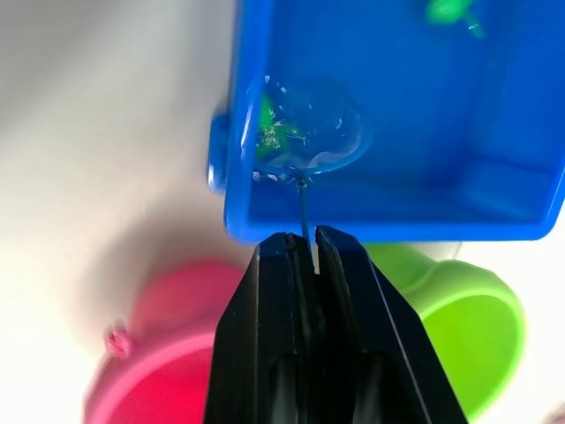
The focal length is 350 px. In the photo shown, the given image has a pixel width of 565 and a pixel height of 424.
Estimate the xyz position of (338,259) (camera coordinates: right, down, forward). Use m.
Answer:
(0.012, 0.010, 0.071)

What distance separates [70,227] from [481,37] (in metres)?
0.268

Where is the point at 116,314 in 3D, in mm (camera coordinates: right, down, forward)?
(-102, 65, 211)

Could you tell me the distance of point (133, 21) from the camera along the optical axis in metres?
0.172

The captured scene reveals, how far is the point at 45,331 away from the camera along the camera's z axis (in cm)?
20.2

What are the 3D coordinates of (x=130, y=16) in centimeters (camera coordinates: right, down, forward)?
(-7.6, -9.6, 17.1)

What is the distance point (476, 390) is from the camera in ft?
0.686

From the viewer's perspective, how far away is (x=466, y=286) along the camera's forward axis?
175mm

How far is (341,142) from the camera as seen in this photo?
0.669ft

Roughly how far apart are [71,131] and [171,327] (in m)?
0.116

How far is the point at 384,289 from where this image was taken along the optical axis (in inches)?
2.64

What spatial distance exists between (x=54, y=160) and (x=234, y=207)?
0.108m

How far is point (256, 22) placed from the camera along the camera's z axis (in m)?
0.126

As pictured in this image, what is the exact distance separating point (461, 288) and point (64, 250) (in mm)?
215

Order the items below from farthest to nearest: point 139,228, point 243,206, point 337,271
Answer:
point 139,228
point 243,206
point 337,271

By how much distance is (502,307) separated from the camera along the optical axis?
0.192 m

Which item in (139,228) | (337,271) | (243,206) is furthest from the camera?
(139,228)

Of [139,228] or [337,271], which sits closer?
[337,271]

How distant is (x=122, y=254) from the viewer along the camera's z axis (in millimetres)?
204

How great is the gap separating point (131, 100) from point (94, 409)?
0.146 m

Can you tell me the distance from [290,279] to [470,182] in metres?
0.213

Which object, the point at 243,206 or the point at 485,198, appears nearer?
the point at 243,206
